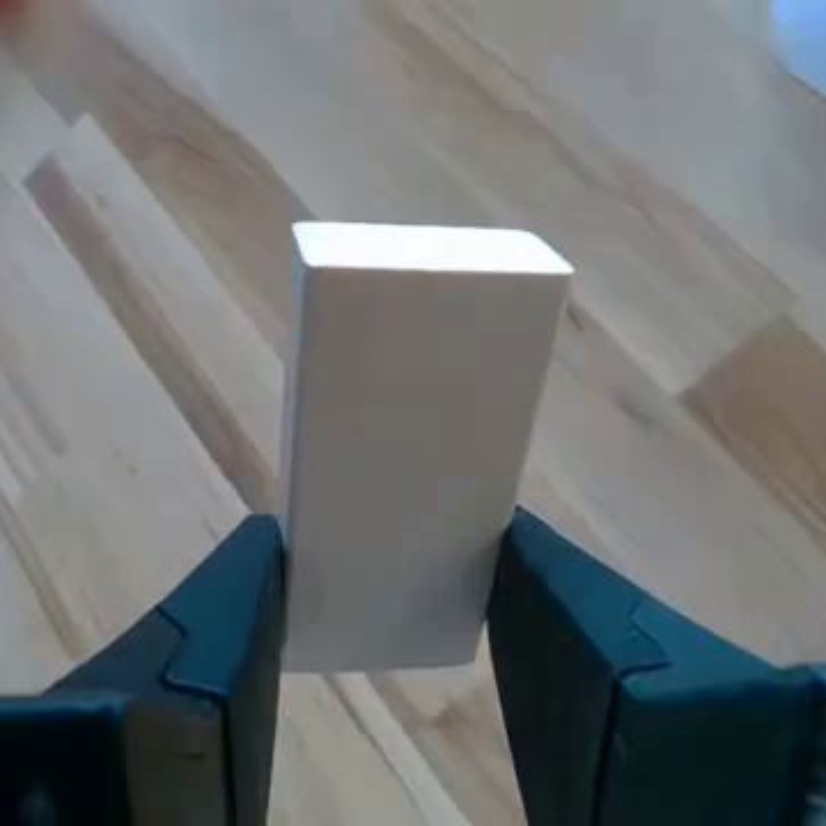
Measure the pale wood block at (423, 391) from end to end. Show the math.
Actual size ≈ 6.5 cm
Edge pixels: (409, 666), (432, 226)
Apparent size = √((432 - 409)² + (666 - 226)²) = 441 px
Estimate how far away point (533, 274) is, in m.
0.088
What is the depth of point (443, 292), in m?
0.088
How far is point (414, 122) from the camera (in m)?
0.270
